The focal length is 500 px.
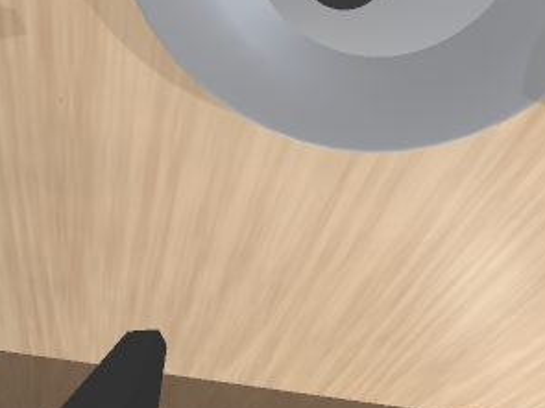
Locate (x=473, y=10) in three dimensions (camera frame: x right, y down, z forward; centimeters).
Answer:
(7.9, -7.6, 18.2)

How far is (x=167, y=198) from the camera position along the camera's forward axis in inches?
11.28

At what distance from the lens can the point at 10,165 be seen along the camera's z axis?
0.909 ft

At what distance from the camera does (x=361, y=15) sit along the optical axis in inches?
7.46

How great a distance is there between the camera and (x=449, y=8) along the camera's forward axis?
183 millimetres

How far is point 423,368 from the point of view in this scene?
422 millimetres

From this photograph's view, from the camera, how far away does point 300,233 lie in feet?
0.985

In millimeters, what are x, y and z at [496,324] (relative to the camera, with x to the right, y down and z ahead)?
(168, 90, 362)

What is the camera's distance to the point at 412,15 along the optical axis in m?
0.187

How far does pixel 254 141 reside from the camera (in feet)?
0.817

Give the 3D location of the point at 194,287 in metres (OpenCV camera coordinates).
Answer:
(-0.051, 0.056, 0.352)

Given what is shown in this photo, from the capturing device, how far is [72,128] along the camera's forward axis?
0.254m
